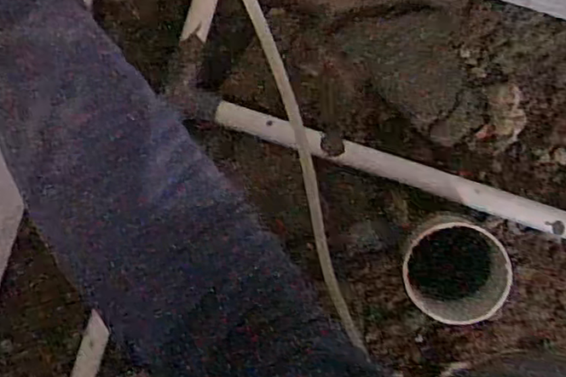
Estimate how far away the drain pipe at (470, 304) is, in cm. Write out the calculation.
Edge pixels: (456, 214), (456, 325)
Physical size ≈ 10.8 cm
Apparent size = 325 - 214 = 111 px
Focal length ≈ 640 px
Depth = focal length * physical size / apparent size = 640 * 10.8 / 111 = 62.3 cm
